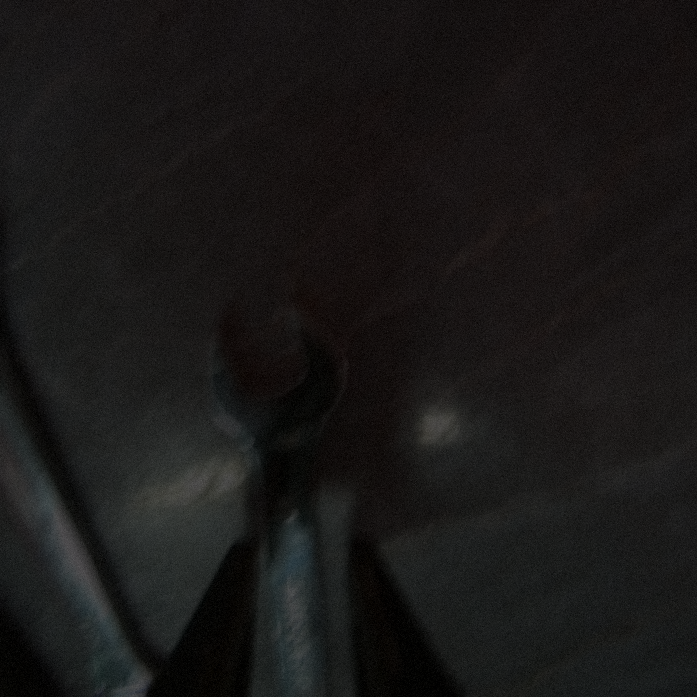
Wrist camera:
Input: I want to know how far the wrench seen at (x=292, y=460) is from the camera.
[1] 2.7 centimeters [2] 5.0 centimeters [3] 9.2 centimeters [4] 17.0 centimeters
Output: [3] 9.2 centimeters
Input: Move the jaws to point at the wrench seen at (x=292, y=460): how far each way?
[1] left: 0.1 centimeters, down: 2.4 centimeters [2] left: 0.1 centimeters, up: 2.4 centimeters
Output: [2] left: 0.1 centimeters, up: 2.4 centimeters
